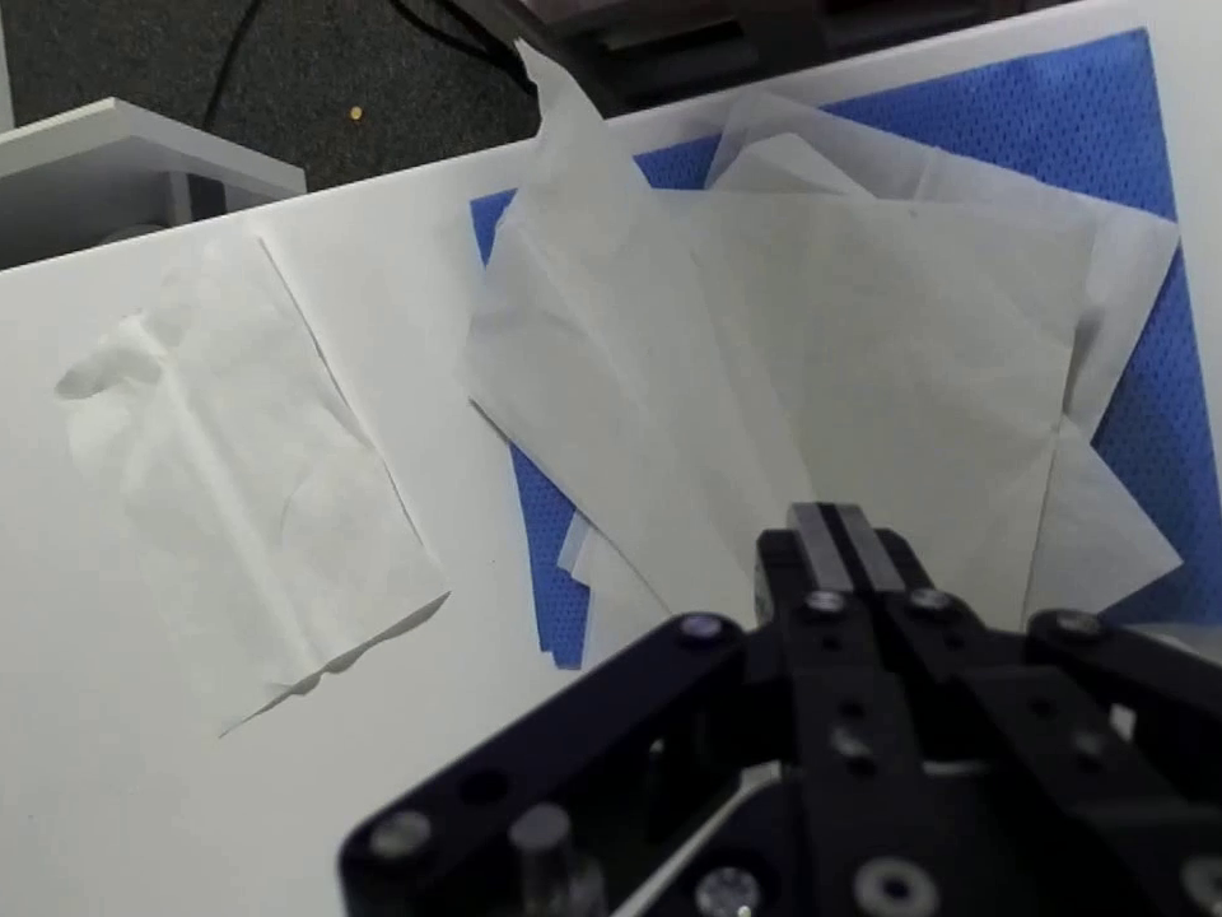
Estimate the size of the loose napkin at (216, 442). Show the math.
True size: about 20.1 cm
Opposite edges: (144, 308), (339, 671)
Size in the image = sqrt((339 - 144)^2 + (671 - 308)^2) = 412 px
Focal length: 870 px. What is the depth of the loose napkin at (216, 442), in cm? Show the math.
Distance = focal length * true size / size in the image = 870 * 20.1 / 412 = 42.4 cm
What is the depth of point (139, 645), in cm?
43.3
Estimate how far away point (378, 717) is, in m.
0.392
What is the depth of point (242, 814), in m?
0.419
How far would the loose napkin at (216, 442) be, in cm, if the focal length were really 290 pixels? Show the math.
Distance = focal length * true size / size in the image = 290 * 20.1 / 412 = 14.1 cm
